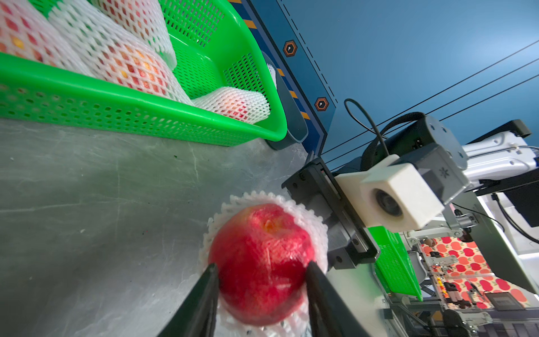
1. Sideways and up-down adjustment to point the claw at the apple near (260,263), in inches?
0.1 left, 0.6 up
2. I'd like the distance from the camera to the apple near (260,263). Use inches. Digits only.
3.3
